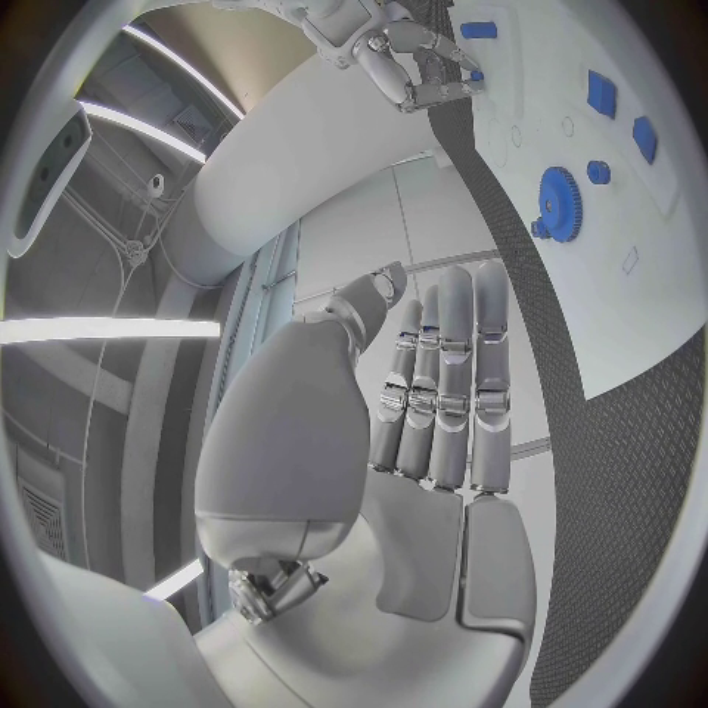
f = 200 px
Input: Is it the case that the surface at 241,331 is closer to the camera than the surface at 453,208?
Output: no
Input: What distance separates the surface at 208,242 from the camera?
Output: ~4.2 feet
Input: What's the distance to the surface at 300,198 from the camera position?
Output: ~4.1 feet
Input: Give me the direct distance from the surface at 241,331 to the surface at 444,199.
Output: ~6.3 feet
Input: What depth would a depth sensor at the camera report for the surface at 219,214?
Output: ~3.7 feet
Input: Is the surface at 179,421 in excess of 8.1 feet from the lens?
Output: no
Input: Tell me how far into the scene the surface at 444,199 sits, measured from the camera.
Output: ~3.8 feet
